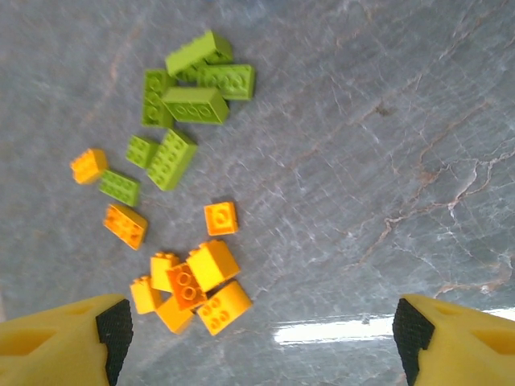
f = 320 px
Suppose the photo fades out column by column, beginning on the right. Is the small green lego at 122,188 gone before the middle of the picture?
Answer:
no
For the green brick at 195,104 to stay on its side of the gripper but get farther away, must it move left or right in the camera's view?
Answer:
left
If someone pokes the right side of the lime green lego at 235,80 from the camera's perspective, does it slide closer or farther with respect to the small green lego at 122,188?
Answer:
closer
